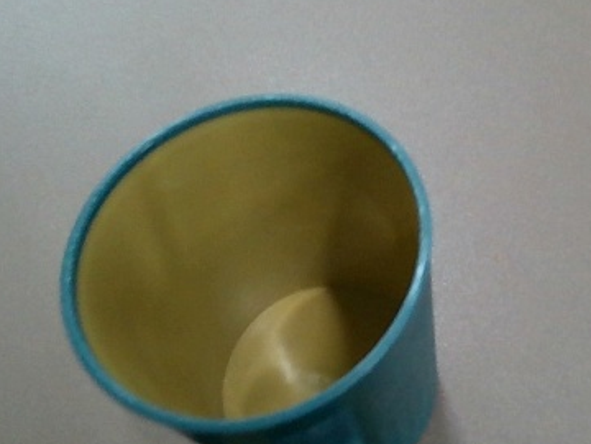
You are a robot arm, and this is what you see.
[request] Given 60 centimetres, is the surface at <590, 117> nearer the camera than that? Yes or no?
[reply] Yes.
[request] Which of the surface at <222, 245> and the surface at <105, 342> is the camera farther from? Answer in a sentence.
[reply] The surface at <222, 245> is the more distant one.
[request] I'm wondering how far the surface at <572, 285> is from the surface at <105, 342>. Answer in cm. Answer in a sentence.
[reply] The distance is about 15.6 centimetres.
[request] please estimate depth for the surface at <572, 285>
Answer in cm. Tell me briefly.
[reply] 21.5 centimetres or so.
[request] How far does the surface at <260, 206> lie from the point of view of this shot? Answer in cm. Answer in a sentence.
[reply] I'd say 18.8 centimetres.
